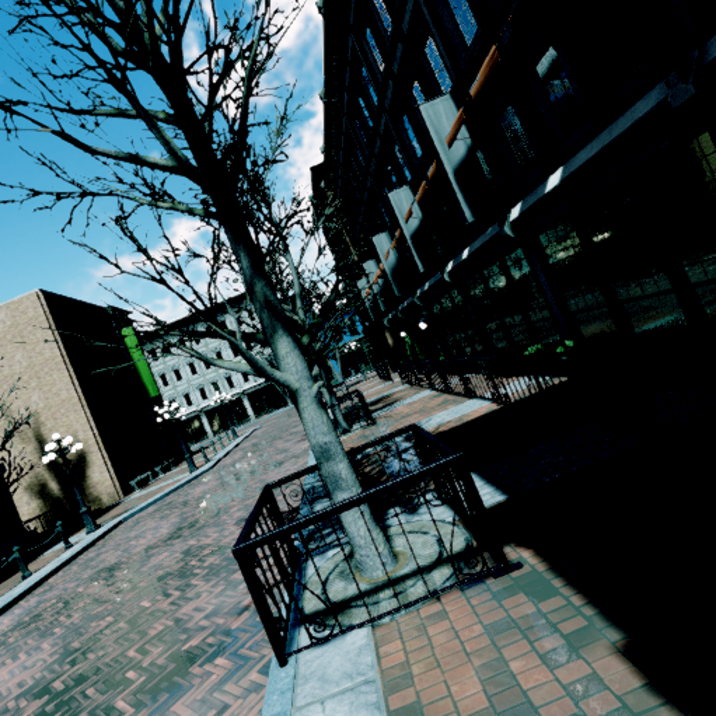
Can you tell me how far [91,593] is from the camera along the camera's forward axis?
8.22 meters

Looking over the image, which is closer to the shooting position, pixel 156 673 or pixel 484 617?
pixel 484 617

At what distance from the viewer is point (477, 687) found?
2.76 metres

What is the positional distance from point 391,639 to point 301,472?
2404 mm

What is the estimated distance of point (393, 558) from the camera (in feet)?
14.9

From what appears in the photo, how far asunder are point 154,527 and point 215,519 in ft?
10.3

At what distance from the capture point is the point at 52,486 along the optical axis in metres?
22.0

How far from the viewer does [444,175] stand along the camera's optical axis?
525 inches

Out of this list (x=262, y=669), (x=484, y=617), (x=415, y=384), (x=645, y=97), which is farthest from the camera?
(x=415, y=384)

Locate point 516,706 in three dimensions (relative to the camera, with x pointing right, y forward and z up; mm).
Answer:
(863, 2551, -1931)

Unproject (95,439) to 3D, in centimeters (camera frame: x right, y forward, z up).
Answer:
(-1368, 2229, -425)

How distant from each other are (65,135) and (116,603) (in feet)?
23.3

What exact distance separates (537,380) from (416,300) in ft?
42.0

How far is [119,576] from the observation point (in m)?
8.61

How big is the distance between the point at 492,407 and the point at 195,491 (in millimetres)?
11205

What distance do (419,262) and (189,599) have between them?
39.5 feet

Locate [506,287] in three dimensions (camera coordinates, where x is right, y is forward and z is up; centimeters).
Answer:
(396, 1250, 188)

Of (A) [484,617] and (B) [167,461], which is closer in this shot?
(A) [484,617]

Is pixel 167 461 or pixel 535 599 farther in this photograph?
pixel 167 461

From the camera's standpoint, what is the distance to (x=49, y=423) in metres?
22.0

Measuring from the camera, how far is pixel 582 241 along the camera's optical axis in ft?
28.5

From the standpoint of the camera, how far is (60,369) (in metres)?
22.1

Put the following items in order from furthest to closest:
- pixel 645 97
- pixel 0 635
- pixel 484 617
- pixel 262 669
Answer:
pixel 0 635, pixel 645 97, pixel 262 669, pixel 484 617
